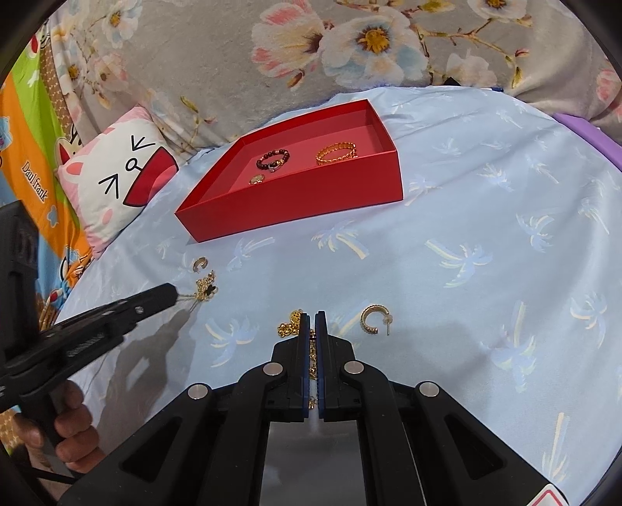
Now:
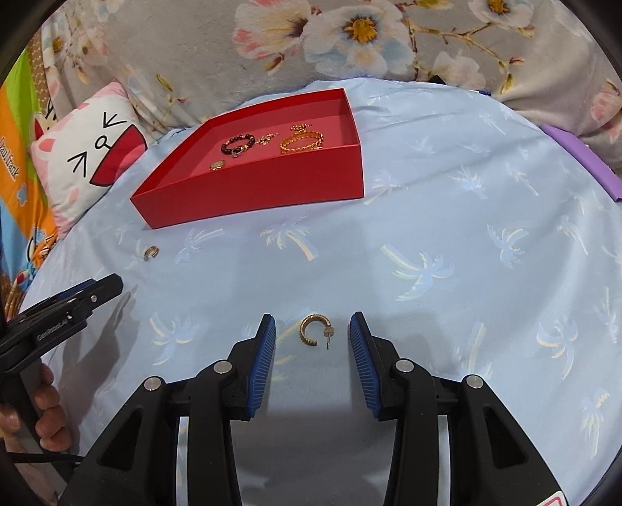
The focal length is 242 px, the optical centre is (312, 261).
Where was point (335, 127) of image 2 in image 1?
[365, 137]
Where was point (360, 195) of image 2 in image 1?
[400, 198]
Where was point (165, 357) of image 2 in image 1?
[225, 358]
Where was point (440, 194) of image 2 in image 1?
[471, 190]
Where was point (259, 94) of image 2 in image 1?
[284, 110]
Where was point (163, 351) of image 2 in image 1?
[222, 353]
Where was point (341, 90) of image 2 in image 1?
[365, 101]
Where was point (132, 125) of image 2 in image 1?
[161, 147]
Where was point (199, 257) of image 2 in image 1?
[252, 264]
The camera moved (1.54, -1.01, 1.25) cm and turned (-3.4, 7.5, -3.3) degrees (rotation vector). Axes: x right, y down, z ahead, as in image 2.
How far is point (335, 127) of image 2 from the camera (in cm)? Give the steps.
Match in image 1: (365, 137)
Lens distortion: too large to triangulate
Depth ≈ 30.8 cm
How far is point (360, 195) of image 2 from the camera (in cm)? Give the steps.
Match in image 1: (400, 198)
Lens distortion: too large to triangulate
Depth ≈ 19.3 cm
